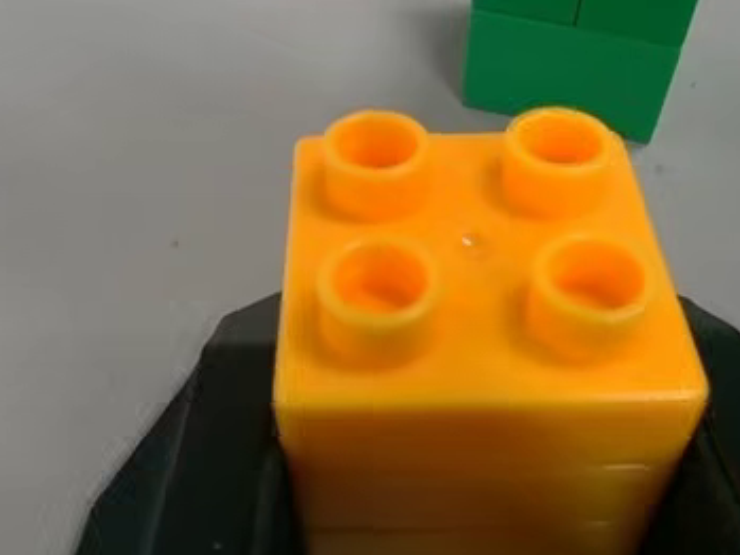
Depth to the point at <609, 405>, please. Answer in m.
I'd say 0.062 m.
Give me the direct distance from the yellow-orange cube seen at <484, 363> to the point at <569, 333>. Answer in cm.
Approximately 0.7 cm.
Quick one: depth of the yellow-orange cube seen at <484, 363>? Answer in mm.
Looks like 64 mm.
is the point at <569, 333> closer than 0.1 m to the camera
Yes
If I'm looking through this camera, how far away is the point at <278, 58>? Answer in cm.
15.3 cm from the camera.
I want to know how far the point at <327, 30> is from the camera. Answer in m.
Estimated at 0.158 m.
